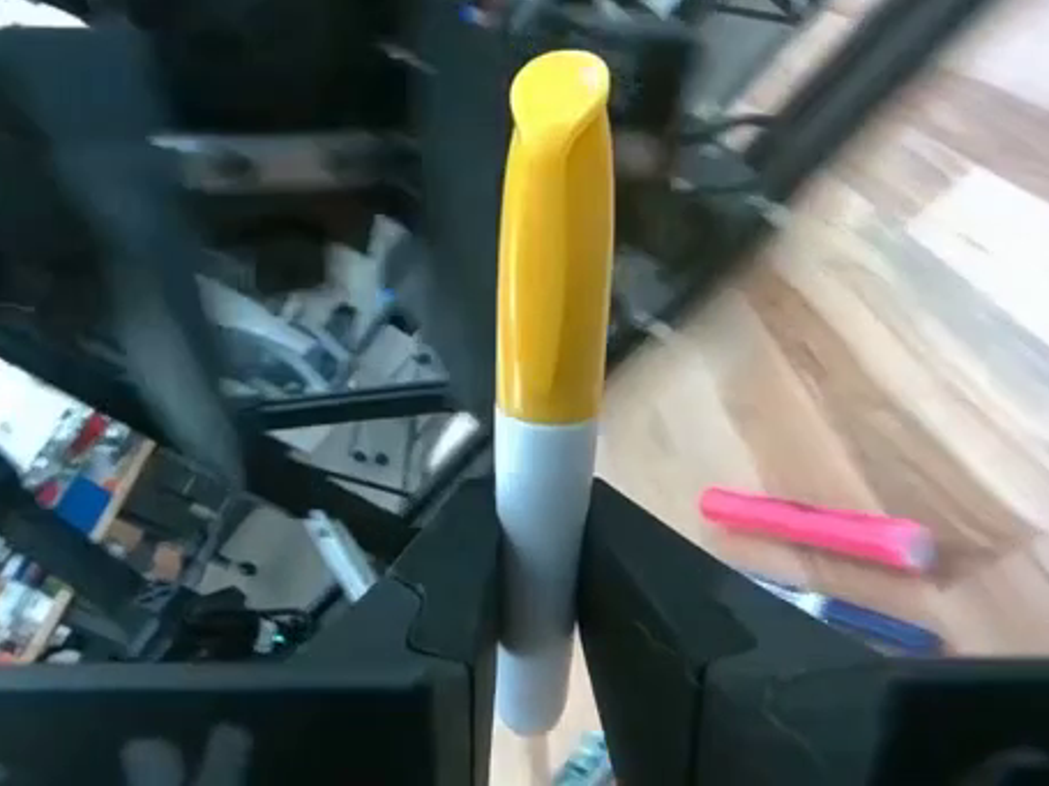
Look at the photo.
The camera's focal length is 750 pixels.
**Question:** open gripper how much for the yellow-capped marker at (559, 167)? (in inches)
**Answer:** Around 0.5 in.

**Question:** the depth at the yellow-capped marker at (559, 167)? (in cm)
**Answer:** Around 7.3 cm.

